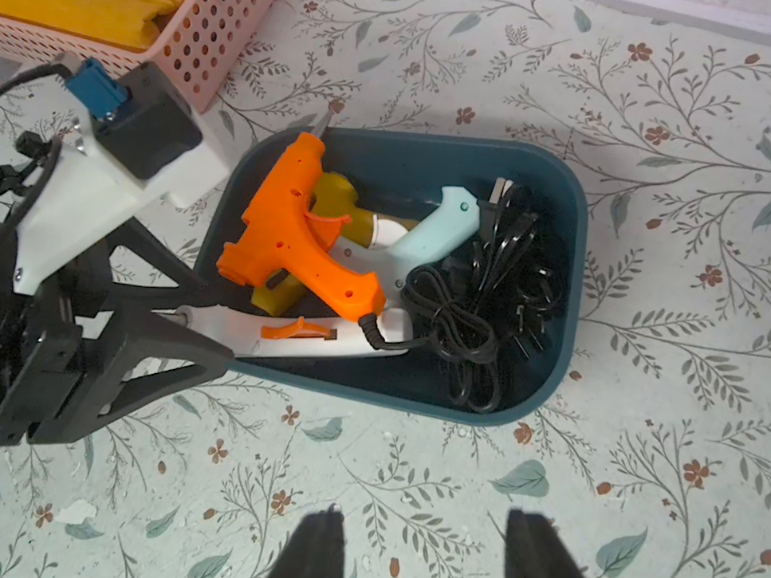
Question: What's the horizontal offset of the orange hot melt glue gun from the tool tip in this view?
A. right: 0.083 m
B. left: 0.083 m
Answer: B. left: 0.083 m

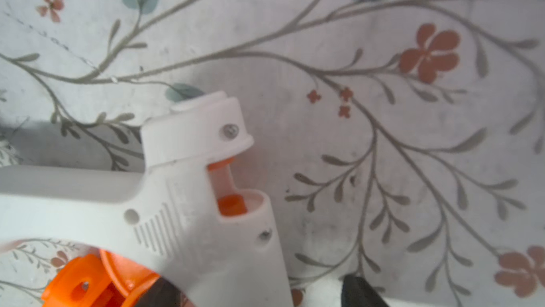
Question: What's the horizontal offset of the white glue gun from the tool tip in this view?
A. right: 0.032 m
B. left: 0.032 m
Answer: B. left: 0.032 m

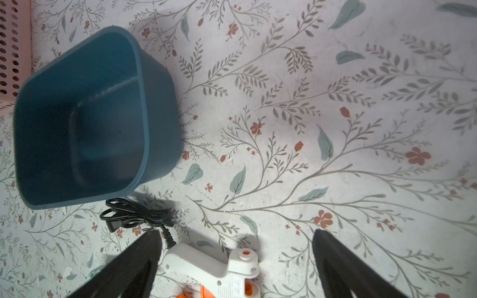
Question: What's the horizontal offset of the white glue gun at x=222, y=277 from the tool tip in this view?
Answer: Left: 0.015 m

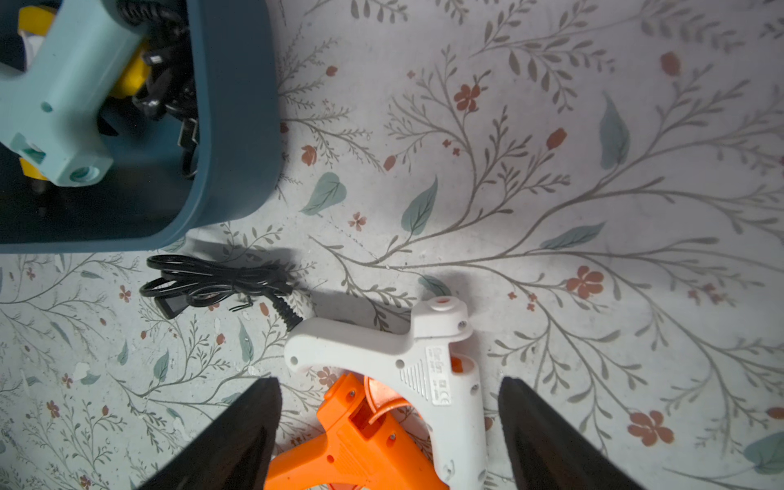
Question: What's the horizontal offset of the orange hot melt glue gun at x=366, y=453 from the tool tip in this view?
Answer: Left: 0.014 m

